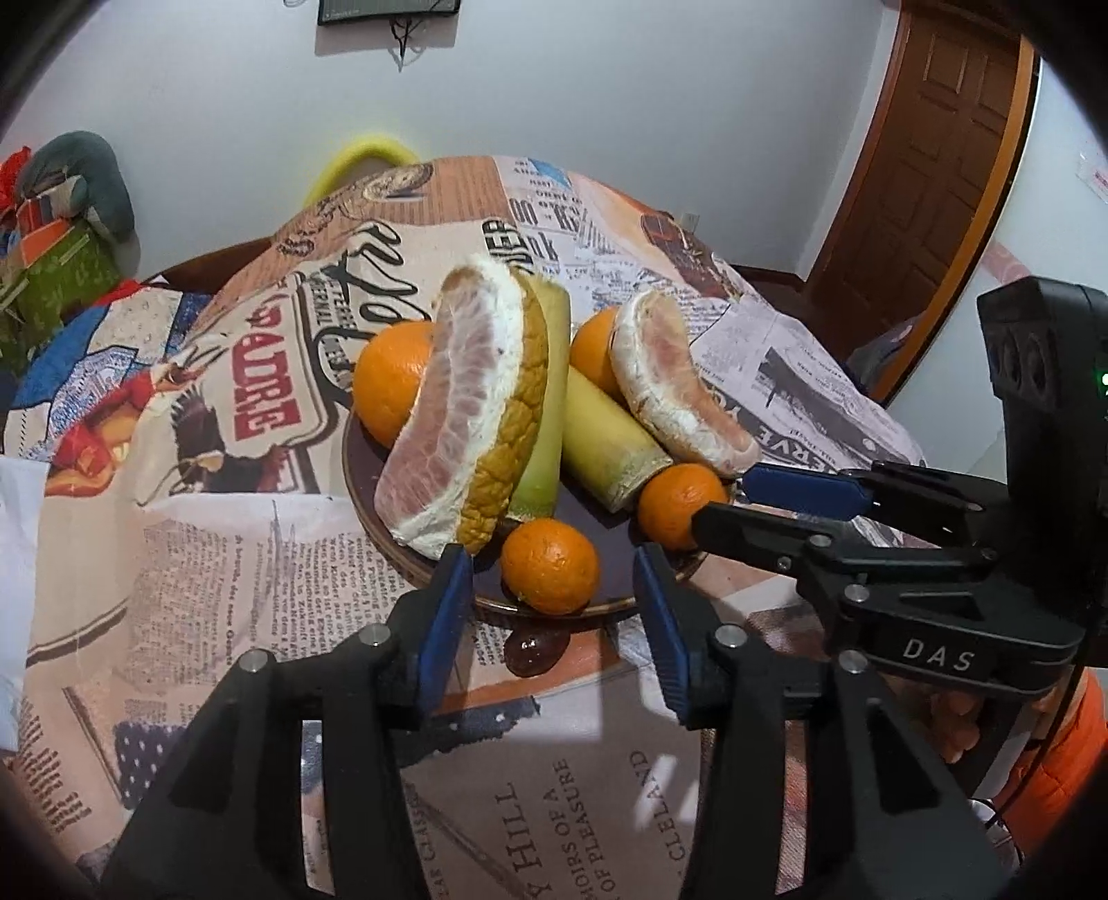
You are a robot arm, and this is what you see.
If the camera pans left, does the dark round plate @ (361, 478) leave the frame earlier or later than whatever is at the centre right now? Later
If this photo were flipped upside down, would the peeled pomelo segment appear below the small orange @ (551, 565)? Yes
